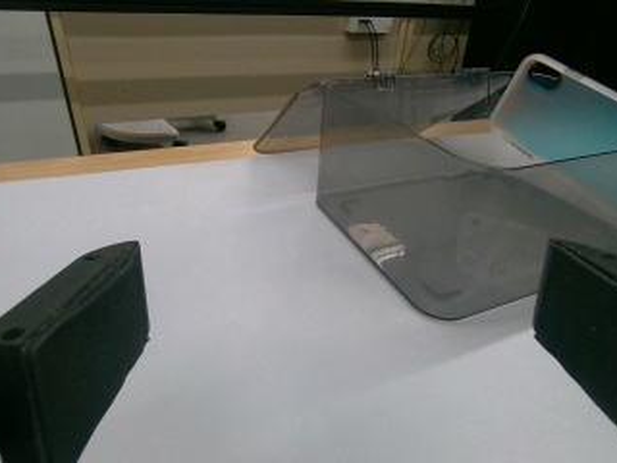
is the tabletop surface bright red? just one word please white
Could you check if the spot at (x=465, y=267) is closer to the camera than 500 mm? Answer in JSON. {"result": true}
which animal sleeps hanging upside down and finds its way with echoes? a bat
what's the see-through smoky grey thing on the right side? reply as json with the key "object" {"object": "tinted clear plastic container"}
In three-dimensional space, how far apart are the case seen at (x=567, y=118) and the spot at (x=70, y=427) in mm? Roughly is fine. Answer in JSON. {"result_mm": 410}
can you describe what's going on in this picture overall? two dark gripper fingers reach in from the left and right over a white work surface with a wooden edge. a see-through smoky plastic container sits on the right, with a blue and white item that has a dark oval hole behind it. further back there's a beige wall with some cables and something with wheels on the floor.
